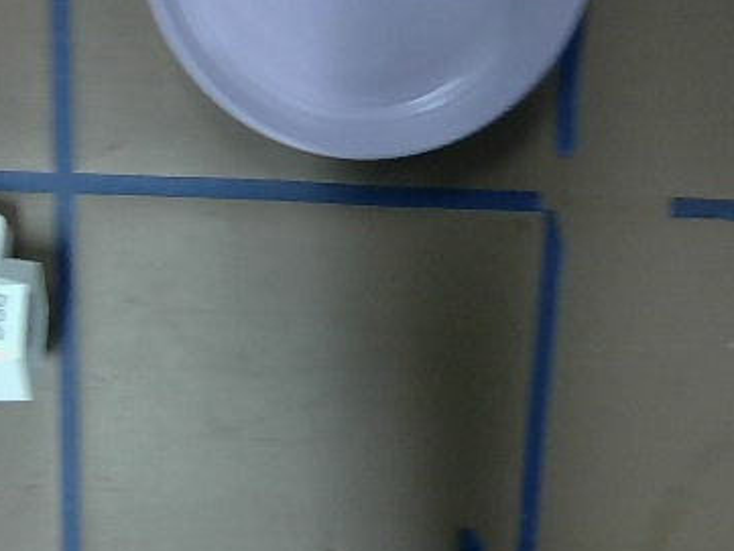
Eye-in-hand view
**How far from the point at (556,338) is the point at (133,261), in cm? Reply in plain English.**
The Euclidean distance from the point at (133,261) to the point at (556,338) measures 21.6 cm.

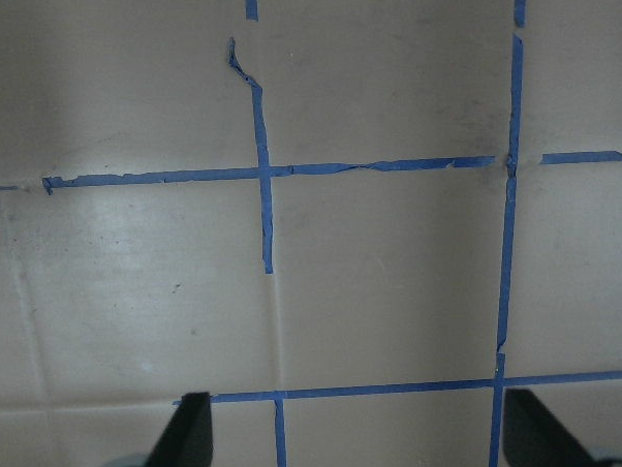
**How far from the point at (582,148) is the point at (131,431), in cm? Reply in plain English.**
The Euclidean distance from the point at (131,431) to the point at (582,148) measures 54.8 cm.

